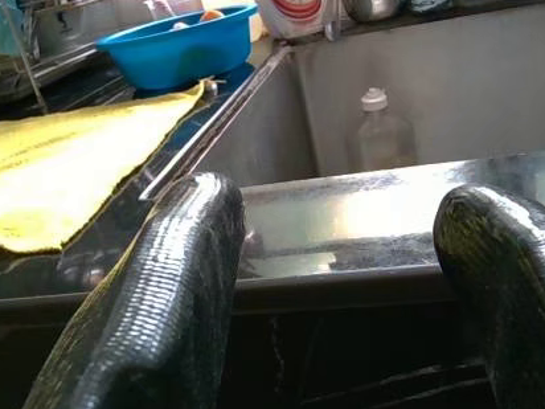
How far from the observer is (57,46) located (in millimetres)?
632

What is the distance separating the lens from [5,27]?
22.80 inches

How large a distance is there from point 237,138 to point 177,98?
3.41 inches

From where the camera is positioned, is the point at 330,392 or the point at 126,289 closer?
the point at 126,289

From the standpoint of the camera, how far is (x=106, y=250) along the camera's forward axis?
247mm

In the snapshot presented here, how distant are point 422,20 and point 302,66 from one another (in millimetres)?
158

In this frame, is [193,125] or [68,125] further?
[68,125]

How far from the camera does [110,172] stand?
0.33 m

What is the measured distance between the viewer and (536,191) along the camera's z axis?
20.2cm

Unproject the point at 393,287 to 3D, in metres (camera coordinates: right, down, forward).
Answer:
(0.041, 0.028, 0.181)

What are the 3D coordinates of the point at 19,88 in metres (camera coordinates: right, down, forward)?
(-0.282, -0.131, 0.608)

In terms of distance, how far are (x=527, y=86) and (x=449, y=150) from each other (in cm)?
12.5

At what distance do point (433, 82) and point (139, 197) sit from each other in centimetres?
47.3

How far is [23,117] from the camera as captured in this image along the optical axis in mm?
580

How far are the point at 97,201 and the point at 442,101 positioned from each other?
0.50 metres

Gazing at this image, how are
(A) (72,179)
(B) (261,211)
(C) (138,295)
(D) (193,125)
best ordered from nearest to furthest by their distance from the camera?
(C) (138,295) < (B) (261,211) < (A) (72,179) < (D) (193,125)

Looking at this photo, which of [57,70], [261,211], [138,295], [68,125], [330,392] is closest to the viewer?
[138,295]

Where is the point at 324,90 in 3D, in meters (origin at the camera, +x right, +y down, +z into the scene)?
(0.068, -0.148, 0.683)

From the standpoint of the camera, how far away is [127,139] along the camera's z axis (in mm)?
395

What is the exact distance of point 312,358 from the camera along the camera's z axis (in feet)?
0.67

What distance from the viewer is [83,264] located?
24.1 centimetres

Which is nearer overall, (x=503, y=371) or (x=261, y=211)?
(x=503, y=371)
